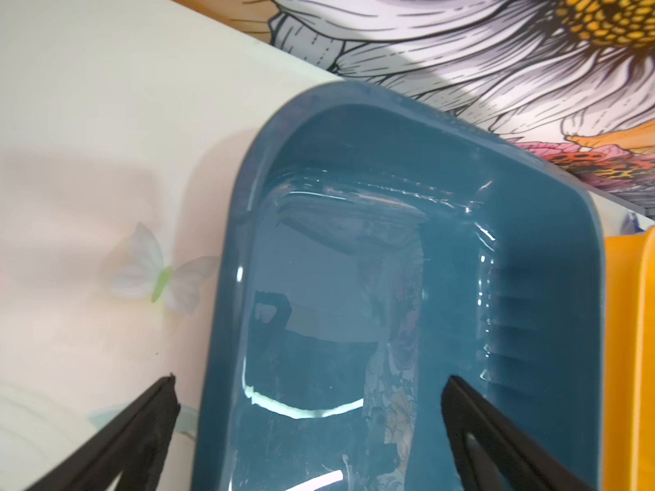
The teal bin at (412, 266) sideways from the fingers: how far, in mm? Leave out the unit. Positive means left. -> -73
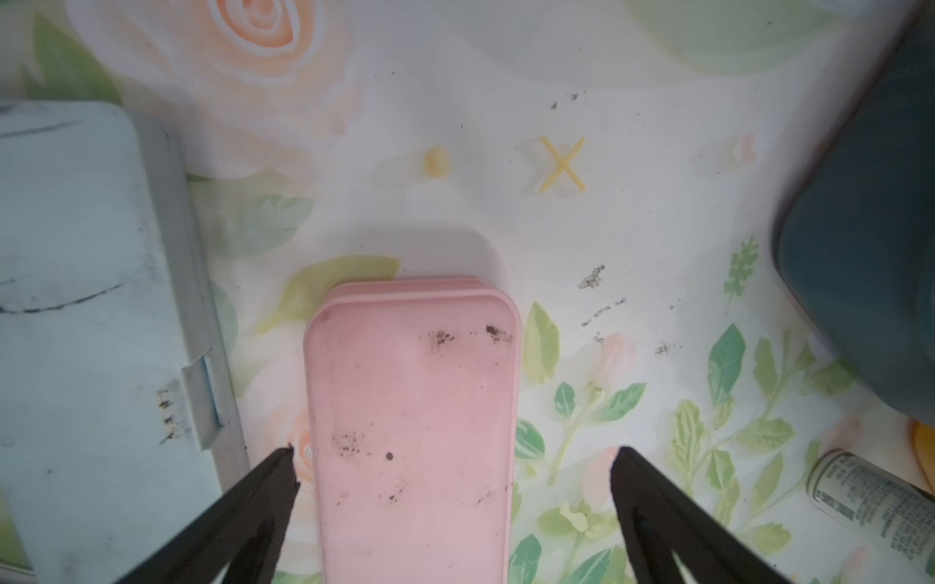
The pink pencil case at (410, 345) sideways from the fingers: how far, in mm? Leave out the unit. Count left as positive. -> 18
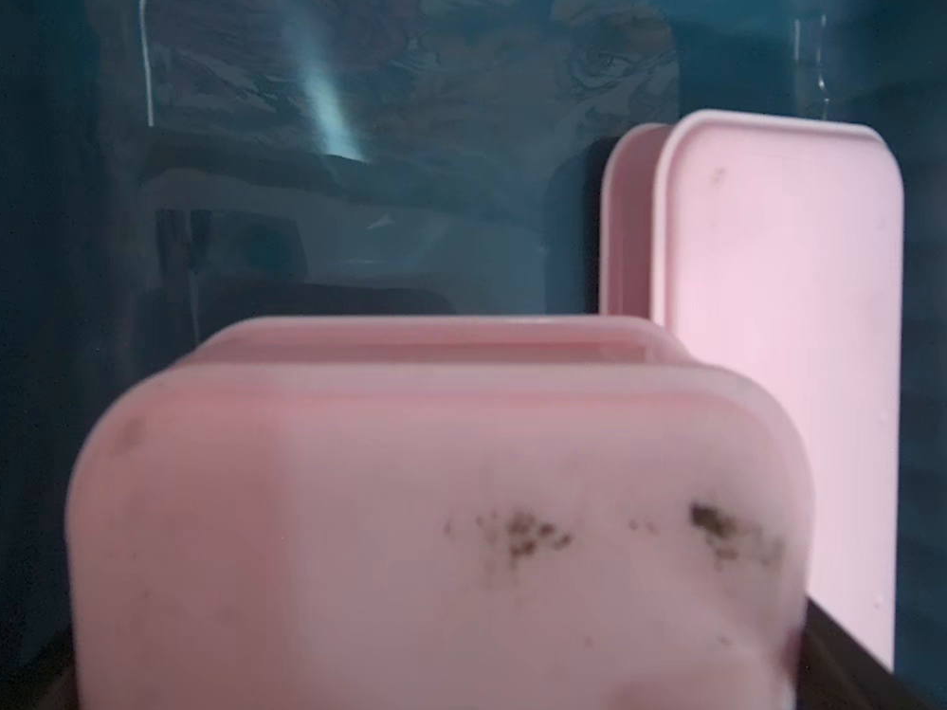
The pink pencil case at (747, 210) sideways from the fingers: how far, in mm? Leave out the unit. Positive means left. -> -75
